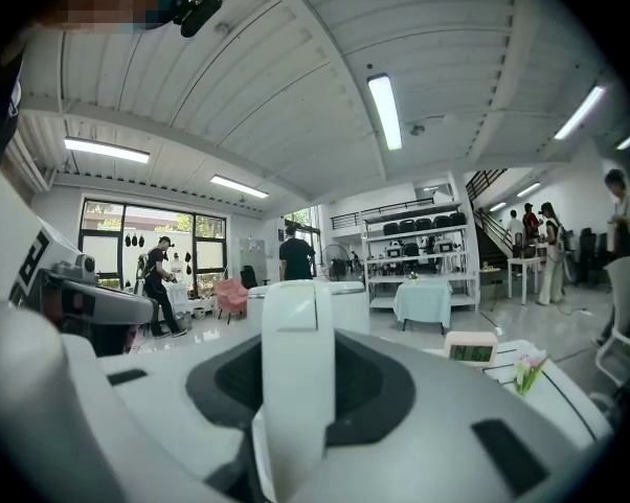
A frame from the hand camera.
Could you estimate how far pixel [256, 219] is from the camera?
Its depth is about 4.70 m.
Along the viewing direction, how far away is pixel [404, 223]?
2.61 m from the camera.
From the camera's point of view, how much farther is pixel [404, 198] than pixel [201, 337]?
Roughly 5.00 m.
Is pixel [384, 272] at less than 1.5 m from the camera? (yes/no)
No
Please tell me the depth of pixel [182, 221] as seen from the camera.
Close to 3.11 m.
